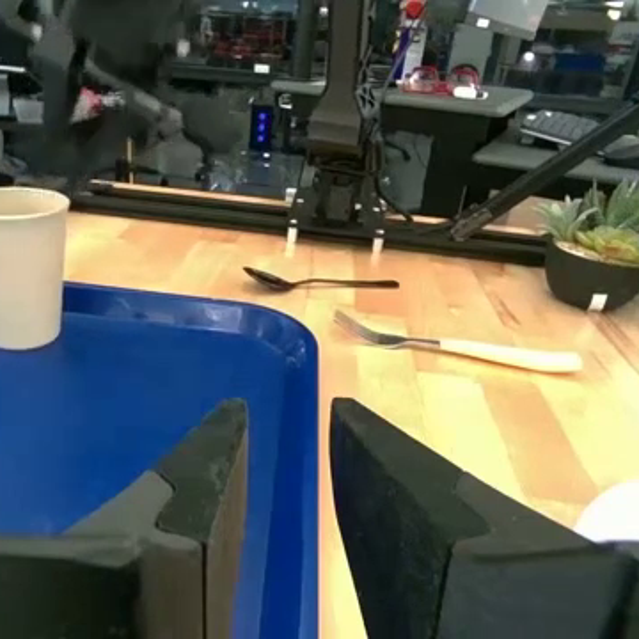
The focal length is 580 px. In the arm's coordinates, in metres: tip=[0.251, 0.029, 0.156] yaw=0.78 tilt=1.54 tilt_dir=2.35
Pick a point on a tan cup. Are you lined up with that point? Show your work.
Tan cup: at (13, 267)
Where the gripper would land, going straight down: below the picture
Offset right in the picture ≈ -0.165 m
Offset up in the picture ≈ 0.305 m
Picture right, in the arm's axes = (cos(yaw), sin(yaw)) = (cos(0.78), sin(0.78)) = (0.711, 0.703)
Picture up, in the arm's axes = (-sin(yaw), cos(yaw)) = (-0.703, 0.711)
Move = offset right × picture right + offset up × picture up = -0.165 × (0.711, 0.703) + 0.305 × (-0.703, 0.711) = (-0.332, 0.101) m
New position = tip + move = (0.251, 0.029) + (-0.332, 0.101) = (-0.081, 0.130) m
Length of the move = √((-0.332)² + 0.101²) = 0.347 m
Lined up (within 0.02 m)? 0.347 ≥ 0.02, so no
